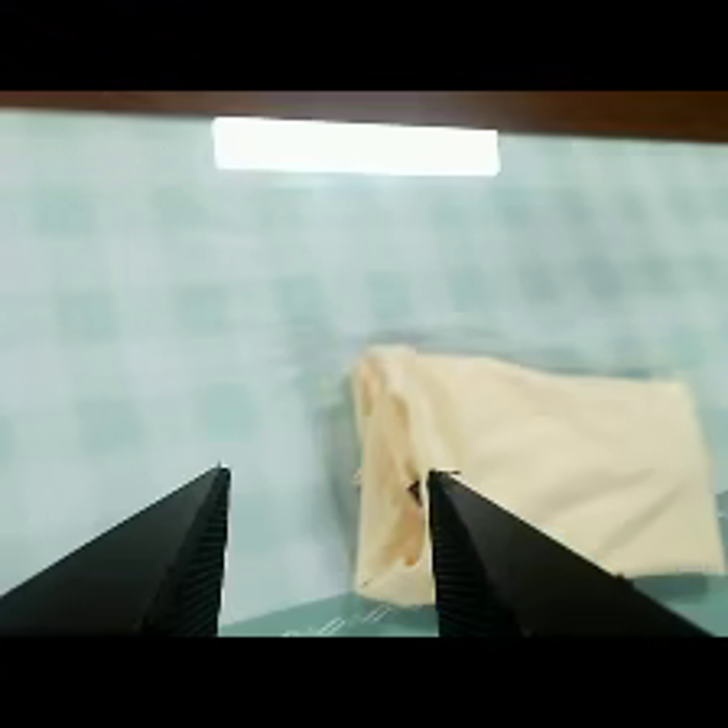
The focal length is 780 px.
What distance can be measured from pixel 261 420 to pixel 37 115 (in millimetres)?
261

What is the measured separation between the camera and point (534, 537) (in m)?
0.100

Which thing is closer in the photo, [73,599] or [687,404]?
[73,599]

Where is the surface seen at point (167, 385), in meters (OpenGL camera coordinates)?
(-0.113, -0.006, -0.513)

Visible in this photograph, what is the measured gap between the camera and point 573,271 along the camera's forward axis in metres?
0.703

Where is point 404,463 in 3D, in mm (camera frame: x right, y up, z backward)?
(43, -57, -512)

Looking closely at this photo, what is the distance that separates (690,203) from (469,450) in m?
0.434

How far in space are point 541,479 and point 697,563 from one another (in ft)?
0.506

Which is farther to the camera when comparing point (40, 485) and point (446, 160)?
point (446, 160)

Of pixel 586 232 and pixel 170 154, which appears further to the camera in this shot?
pixel 586 232

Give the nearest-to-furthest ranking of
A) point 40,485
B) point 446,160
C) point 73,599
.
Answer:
point 73,599 < point 40,485 < point 446,160

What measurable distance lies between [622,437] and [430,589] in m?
0.234

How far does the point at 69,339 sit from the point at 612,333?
0.461 metres

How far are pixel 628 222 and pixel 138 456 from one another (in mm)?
524

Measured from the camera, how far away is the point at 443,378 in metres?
0.567

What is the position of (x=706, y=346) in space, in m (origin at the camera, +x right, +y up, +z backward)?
(0.350, 0.029, -0.743)

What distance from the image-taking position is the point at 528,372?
621 millimetres

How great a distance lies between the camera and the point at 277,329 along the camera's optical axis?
1.837ft

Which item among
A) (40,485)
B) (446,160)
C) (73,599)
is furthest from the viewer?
(446,160)

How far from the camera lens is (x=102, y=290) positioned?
1.692ft

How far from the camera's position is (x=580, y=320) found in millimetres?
686

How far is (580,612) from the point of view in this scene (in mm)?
80

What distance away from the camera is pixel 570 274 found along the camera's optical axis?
2.295 feet
